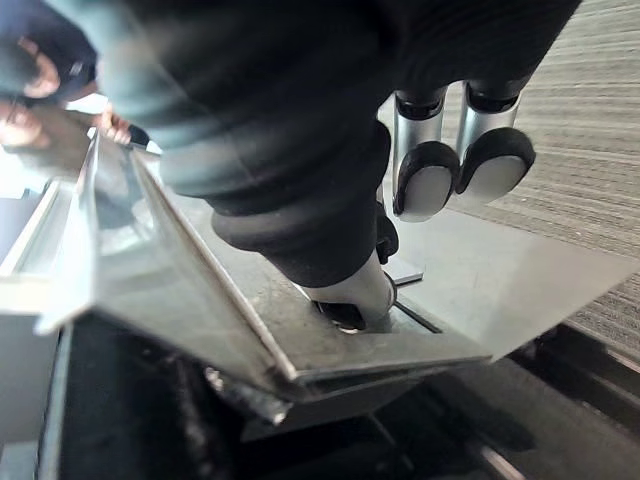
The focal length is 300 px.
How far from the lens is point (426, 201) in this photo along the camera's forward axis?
11.3cm

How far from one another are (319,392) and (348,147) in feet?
0.216

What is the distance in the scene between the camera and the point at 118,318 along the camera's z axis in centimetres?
7.9

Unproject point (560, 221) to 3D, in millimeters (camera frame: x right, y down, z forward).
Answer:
(450, -55, 544)

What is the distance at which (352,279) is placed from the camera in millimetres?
88

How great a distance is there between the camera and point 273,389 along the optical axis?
0.076 meters

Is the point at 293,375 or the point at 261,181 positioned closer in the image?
the point at 261,181

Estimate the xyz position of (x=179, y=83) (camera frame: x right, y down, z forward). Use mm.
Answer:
(-20, -26, 46)

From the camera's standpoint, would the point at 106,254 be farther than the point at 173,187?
Yes

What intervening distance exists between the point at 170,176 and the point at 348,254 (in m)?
0.044

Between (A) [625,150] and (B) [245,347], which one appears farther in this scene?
(A) [625,150]

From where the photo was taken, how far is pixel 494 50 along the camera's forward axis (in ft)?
0.214

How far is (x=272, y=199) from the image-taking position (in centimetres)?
6.0

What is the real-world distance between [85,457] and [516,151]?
20.2cm

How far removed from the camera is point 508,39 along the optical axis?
64 millimetres

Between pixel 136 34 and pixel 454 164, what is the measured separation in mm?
96

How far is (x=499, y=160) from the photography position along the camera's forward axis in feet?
0.376
